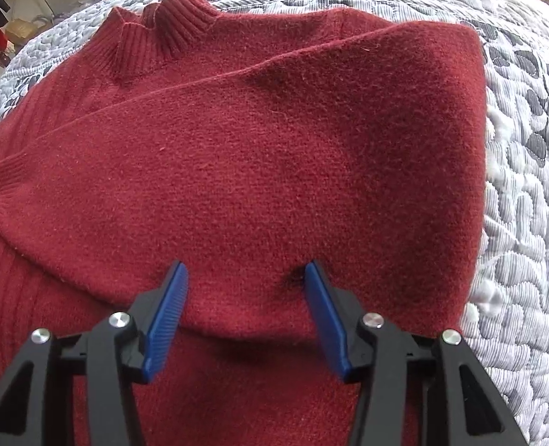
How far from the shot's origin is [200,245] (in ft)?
0.42

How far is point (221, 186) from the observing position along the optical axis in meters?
0.13

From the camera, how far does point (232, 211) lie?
12.9cm

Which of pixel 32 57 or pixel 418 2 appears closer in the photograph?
pixel 418 2

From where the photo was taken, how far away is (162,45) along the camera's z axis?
0.585ft

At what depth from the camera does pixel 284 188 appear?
126mm

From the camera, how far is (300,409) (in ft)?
0.33

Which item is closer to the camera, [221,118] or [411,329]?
[411,329]

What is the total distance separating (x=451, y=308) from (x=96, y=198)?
196 mm

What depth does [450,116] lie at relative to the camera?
98 mm

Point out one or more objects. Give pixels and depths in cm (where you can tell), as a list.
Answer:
- grey quilted bedspread (539, 173)
- dark red knit sweater (244, 138): 13.9 cm

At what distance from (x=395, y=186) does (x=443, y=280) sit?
4.5 centimetres

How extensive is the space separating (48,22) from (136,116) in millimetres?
2603

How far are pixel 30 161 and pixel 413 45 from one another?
11.41 inches

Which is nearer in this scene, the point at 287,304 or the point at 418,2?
the point at 287,304

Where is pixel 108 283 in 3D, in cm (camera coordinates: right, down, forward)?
(-8.7, 3.4, 12.7)

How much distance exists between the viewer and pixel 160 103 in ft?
0.53

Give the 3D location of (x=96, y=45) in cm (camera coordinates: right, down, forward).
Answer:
(-17.7, -17.7, 19.5)
